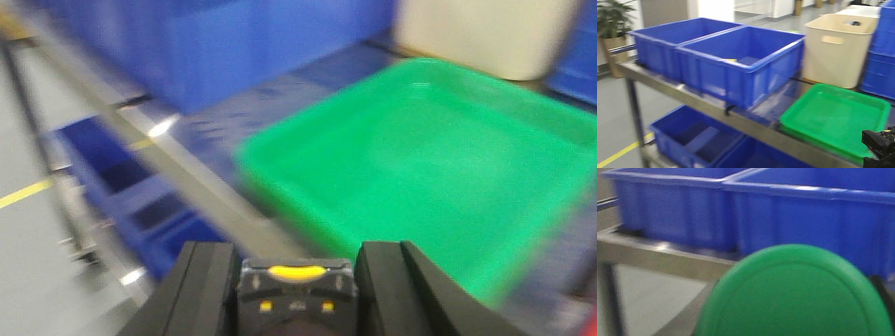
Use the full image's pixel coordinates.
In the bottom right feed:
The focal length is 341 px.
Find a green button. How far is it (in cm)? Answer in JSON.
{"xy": [792, 332], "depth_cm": 8.3}
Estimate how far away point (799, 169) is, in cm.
97.5
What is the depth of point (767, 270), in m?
0.090
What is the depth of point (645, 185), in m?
0.780
